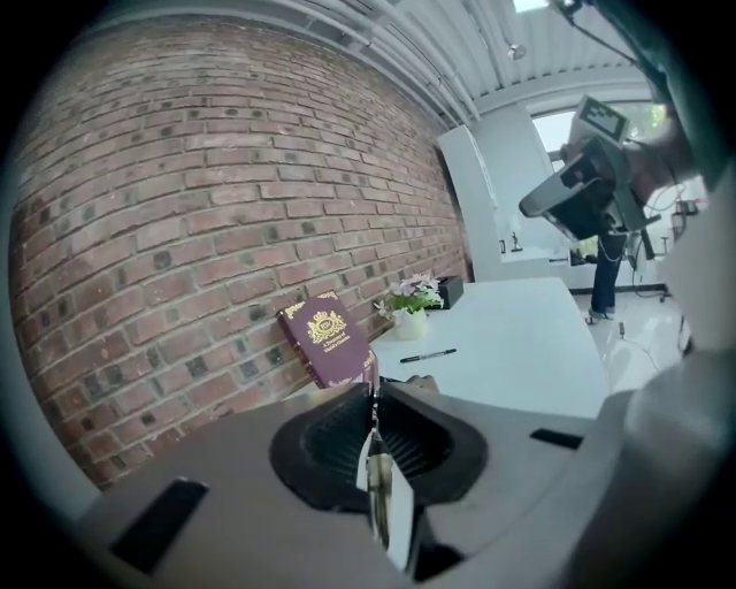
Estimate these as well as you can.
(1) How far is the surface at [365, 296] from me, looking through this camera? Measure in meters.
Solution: 0.587 m.
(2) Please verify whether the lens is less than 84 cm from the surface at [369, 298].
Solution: Yes.
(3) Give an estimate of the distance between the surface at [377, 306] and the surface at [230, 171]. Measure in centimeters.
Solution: 59.2 cm.
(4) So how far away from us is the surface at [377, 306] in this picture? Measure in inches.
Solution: 24.0 in.
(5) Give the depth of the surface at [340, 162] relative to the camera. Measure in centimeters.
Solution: 53.5 cm.
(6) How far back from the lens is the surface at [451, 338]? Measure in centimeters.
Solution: 45.6 cm.
